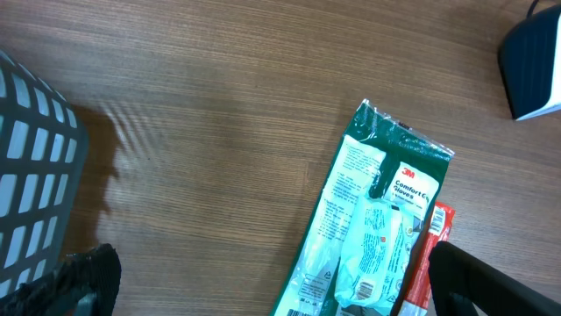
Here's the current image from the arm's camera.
Input: Say left or right: where is the grey slatted basket located at <44, 134> relative to the gripper in the picture?
Output: Left.
Input: Toward which side of the frame must the package located at <384, 149> be moved to get to the grey slatted basket located at <44, 134>? Say left or right.
Output: Left.
Input: Which is it for the grey slatted basket located at <44, 134> to reach the package located at <384, 149>: farther from the camera, or closer to it?
Output: Farther.
